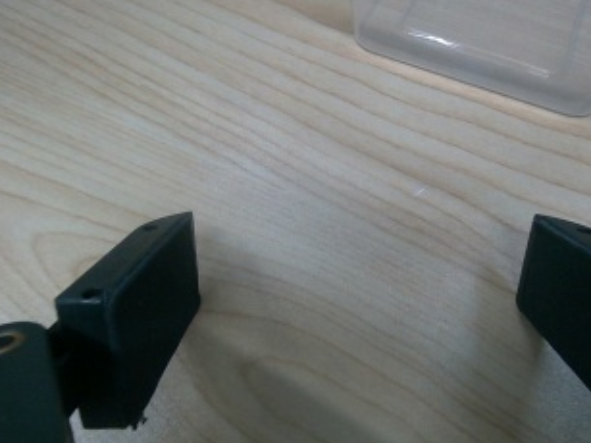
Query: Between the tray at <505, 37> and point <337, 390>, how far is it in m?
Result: Straight line: 0.130 m.
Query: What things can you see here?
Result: Black gripper fingers, a wood-grain surface, a clear plastic container
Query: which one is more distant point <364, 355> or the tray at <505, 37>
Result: Farther: the tray at <505, 37>
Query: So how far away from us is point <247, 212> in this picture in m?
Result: About 0.129 m.
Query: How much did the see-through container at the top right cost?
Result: I can't tell its price from a photo.
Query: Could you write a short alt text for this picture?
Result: Open gripper above a wood-grain tabletop
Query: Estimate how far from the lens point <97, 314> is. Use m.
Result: Looks like 0.064 m.
